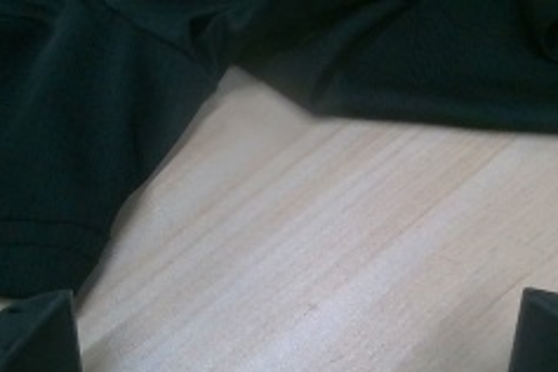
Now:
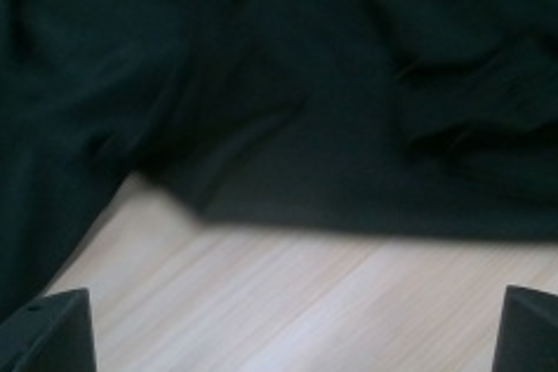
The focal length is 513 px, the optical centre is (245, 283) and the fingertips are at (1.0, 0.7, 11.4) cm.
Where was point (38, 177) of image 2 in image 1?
[138, 61]
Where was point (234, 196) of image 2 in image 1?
[348, 86]
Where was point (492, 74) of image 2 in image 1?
out of view
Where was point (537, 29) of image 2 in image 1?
out of view
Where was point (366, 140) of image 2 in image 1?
[493, 26]
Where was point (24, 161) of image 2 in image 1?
[121, 43]
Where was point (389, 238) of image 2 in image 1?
[523, 133]
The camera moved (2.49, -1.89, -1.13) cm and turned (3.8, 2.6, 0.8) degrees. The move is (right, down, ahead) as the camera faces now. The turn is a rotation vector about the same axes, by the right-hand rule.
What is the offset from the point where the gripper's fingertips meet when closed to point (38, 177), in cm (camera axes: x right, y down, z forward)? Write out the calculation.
Match in image 1: (138, 61)
Lens distortion: small
Without the rotation = (138, 61) rotated by (-3.8, -2.6, -0.8) degrees = (114, 100)
Disparity in y = 100 - 177 = -77 px
Pixels from centre = 100 - 283 = -183 px
Depth = (focal length * move down - pixels from centre * move ahead) / disparity = (513 * (-1.89) - (-183) * (-1.13)) / (-77) = (-969.57 - 206.79) / (-77) = -1176.36 / (-77) = 15.3 cm
Right of the camera = (x - centre x) * depth / focal length = (38 - 245) * 15.3 / 513 = -6.2 cm
Down from the camera = (y - centre y) * depth / focal length = (177 - 283) * 15.3 / 513 = -3.2 cm
From the fingertips = (right, down, depth) - fingertips = (-6.2, -3.2, 15.3) - (1.0, 0.7, 11.4) = (-7.2, -3.9, 3.9) cm
Would the fingertips close on that exact spot? no
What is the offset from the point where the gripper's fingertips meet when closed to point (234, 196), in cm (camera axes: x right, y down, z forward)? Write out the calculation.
Match in image 1: (348, 86)
Lens distortion: small
Without the rotation = (348, 86) rotated by (-3.8, -2.6, -0.8) degrees = (319, 124)
Disparity in x = 319 - 234 = 85 px
Pixels from centre = 319 - 245 = 74 px
Depth = (focal length * move right - pixels from centre * move ahead) / disparity = (513 * 2.49 - 74 * (-1.13)) / 85 = (1277.37 - (-83.62)) / 85 = 1360.99 / 85 = 16.0 cm
Right of the camera = (x - centre x) * depth / focal length = (234 - 245) * 16.0 / 513 = -0.3 cm
Down from the camera = (y - centre y) * depth / focal length = (196 - 283) * 16.0 / 513 = -2.7 cm
From the fingertips = (right, down, depth) - fingertips = (-0.3, -2.7, 16.0) - (1.0, 0.7, 11.4) = (-1.3, -3.4, 4.6) cm
Would the fingertips close on that exact spot? no
